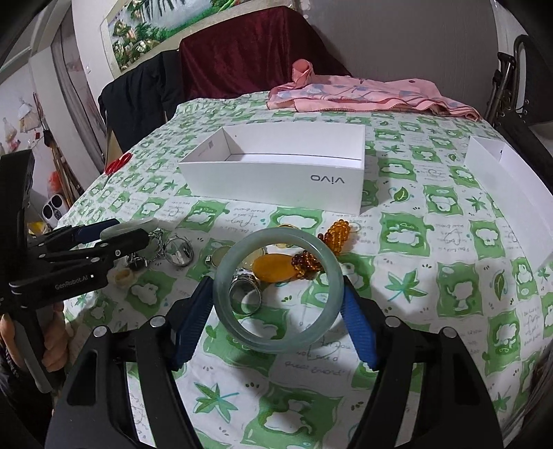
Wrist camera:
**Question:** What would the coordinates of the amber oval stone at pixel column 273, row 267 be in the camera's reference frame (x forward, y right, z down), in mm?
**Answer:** (141, -1, 27)

